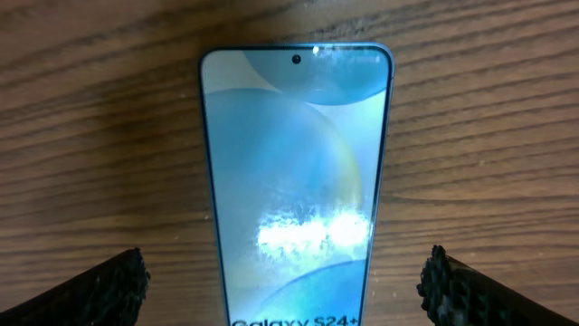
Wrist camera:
For a student exercise: find the displacement, in the gripper frame, from the fingertips to the phone at [296, 96]. Don't use digits.
=> Zero centimetres right, five centimetres up, four centimetres forward
